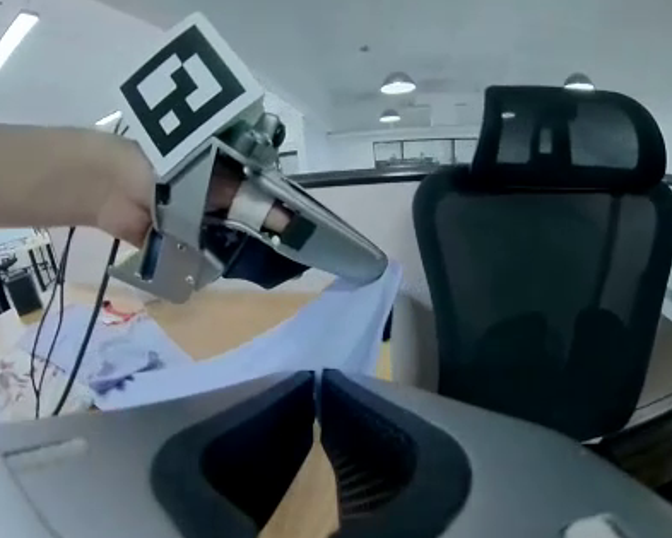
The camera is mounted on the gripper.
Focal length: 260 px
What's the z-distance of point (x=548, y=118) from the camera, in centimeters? Depth: 28.4 cm.
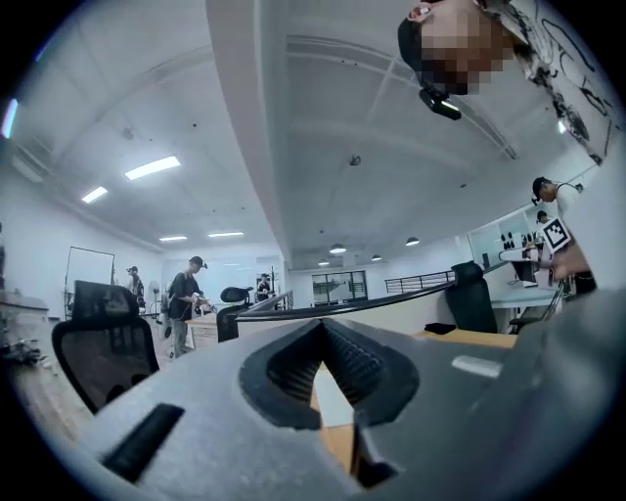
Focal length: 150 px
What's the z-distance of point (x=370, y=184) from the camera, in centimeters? Depth: 361.0 cm.
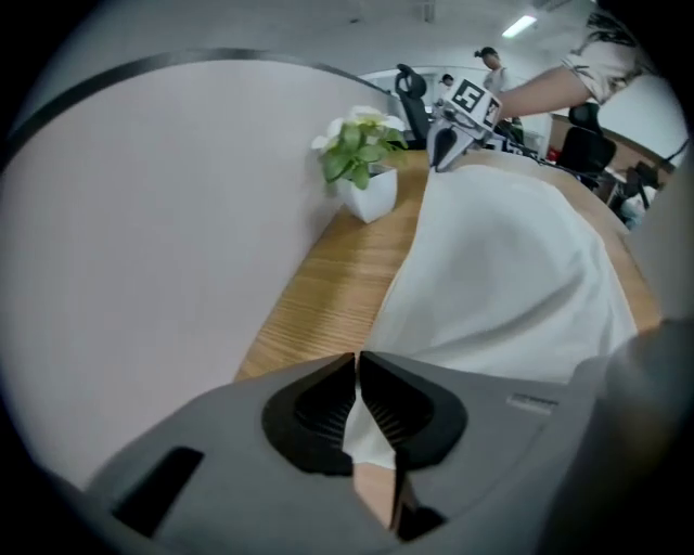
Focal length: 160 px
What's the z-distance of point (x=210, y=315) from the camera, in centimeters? Depth: 10.7 cm.
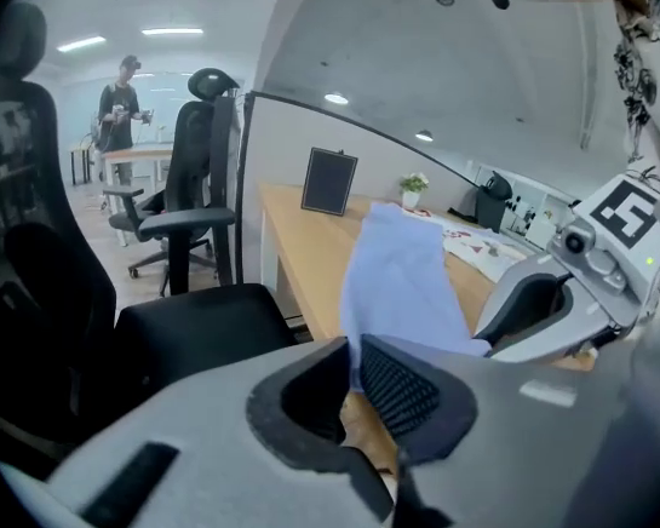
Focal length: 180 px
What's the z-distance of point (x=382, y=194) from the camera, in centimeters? Depth: 71.2 cm.
